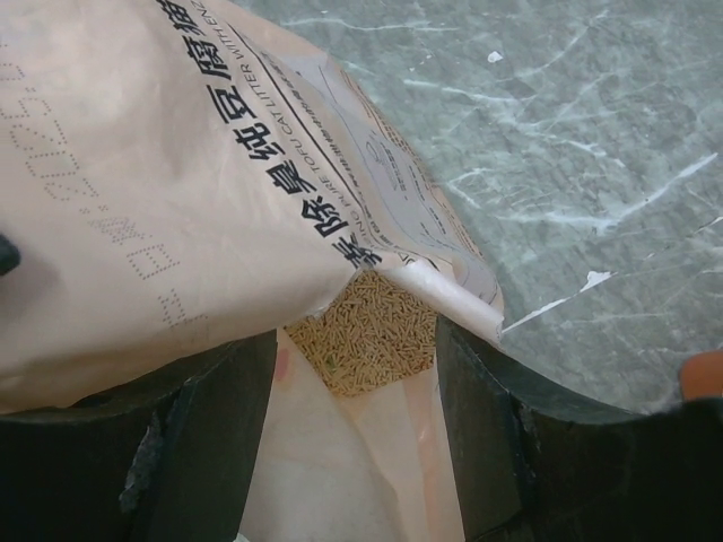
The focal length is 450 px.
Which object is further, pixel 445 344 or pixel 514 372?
pixel 445 344

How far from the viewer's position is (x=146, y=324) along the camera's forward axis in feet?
0.273

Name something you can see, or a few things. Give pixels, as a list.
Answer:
- bag (170, 203)

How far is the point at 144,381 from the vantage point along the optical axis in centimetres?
8.7

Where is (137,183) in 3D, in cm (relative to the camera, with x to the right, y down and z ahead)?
(-5.0, -1.9, 9.6)

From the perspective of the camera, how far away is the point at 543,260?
0.311 m

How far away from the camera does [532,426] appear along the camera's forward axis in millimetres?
63

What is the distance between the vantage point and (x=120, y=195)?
0.092 meters

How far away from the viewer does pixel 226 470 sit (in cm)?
9.9

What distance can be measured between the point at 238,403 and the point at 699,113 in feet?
1.214

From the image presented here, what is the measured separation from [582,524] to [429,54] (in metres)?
0.336

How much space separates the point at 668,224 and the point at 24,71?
35.7 cm

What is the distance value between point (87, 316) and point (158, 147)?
4.3cm

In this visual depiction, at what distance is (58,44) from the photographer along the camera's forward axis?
0.316ft

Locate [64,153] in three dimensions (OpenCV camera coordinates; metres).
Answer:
(-0.061, -0.023, 0.088)

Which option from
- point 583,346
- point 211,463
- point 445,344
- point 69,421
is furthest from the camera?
point 583,346

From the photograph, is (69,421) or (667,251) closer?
(69,421)

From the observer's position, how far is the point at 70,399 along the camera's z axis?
3.29 inches
